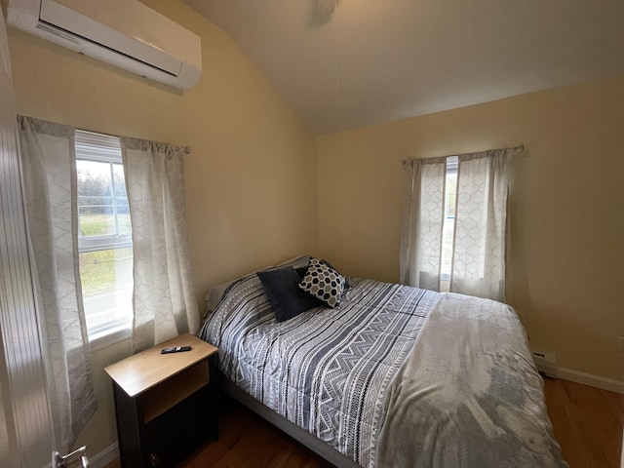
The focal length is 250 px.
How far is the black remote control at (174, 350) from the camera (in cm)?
153.3
